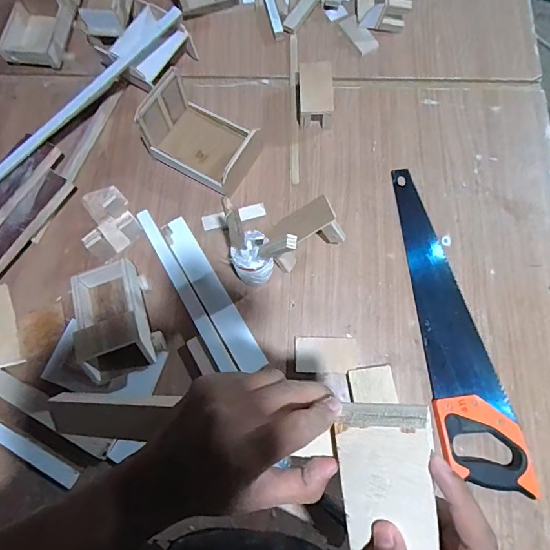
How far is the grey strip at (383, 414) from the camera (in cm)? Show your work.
Edge pixels: (340, 414), (428, 417)
Actual span ~ 5.5 cm
Apparent span = sqrt((428 - 340)**2 + (417 - 414)**2) = 88 px
Focal length ~ 410 px
Distance from the camera = focal length * actual span / apparent span = 410 * 5.5 / 88 = 25.6 cm
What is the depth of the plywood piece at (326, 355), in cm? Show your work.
Edge pixels: (294, 355), (357, 355)
Actual span ~ 10.0 cm
Apparent span = 357 - 294 = 63 px
Distance from the camera = focal length * actual span / apparent span = 410 * 10.0 / 63 = 65.1 cm
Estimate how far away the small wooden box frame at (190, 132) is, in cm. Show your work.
Edge pixels: (143, 99), (246, 175)
Actual span ~ 21.8 cm
Apparent span = sqrt((246 - 143)**2 + (175 - 99)**2) = 128 px
Distance from the camera = focal length * actual span / apparent span = 410 * 21.8 / 128 = 69.8 cm
